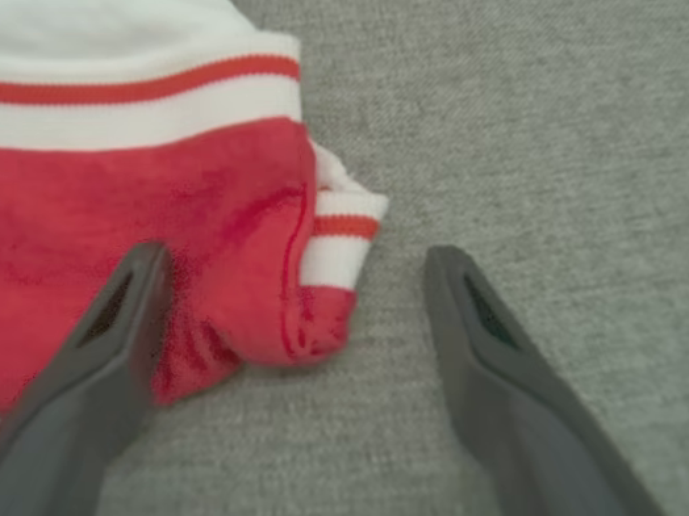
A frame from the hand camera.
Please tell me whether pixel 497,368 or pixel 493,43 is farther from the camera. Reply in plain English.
Probably pixel 493,43.
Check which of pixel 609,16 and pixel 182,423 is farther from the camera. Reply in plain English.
Pixel 609,16 is farther.
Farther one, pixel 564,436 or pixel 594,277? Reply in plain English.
Pixel 594,277 sits farther back.
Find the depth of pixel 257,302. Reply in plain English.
9.0cm or so.
